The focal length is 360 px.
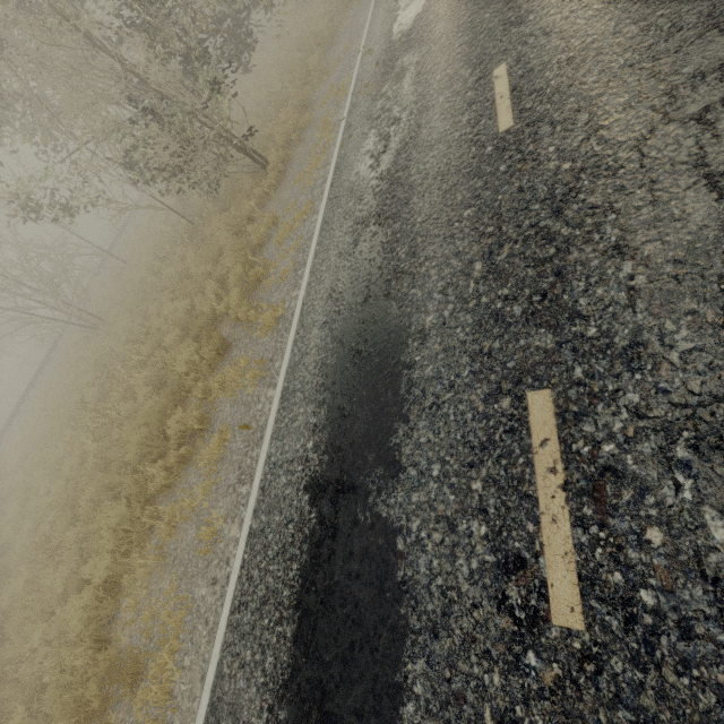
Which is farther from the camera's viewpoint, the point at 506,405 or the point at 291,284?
the point at 291,284

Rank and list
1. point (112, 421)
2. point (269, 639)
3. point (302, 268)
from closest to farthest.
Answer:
1. point (269, 639)
2. point (302, 268)
3. point (112, 421)

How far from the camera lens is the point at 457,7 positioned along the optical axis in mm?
6926

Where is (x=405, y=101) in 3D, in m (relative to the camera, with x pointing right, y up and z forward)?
(0.80, 4.80, 6.67)

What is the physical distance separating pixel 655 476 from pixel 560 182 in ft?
9.21

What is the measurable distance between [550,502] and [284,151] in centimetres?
1148

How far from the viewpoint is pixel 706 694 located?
1696mm

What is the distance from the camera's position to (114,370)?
1179 centimetres

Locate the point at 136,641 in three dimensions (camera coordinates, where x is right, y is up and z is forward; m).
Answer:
(-3.29, -4.08, 5.27)

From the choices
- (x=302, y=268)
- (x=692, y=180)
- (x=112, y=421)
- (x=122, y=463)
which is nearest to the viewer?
(x=692, y=180)

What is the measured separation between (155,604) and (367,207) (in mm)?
6900

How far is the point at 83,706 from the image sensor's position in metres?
4.79

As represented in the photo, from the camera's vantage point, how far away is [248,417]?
5.94m

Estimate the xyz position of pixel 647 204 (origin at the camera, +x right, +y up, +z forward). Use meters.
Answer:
(2.28, 1.26, 2.89)

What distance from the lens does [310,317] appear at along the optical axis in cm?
568

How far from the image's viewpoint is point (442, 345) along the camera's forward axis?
3.61 m

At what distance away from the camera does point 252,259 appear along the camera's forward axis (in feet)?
28.2

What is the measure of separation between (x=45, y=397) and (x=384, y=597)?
24.8 metres

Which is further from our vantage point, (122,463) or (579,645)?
(122,463)

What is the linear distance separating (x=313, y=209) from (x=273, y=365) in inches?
151

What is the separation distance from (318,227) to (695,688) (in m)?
7.11

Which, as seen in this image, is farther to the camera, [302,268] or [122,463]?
[122,463]

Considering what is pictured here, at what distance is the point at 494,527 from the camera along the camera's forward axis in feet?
8.48
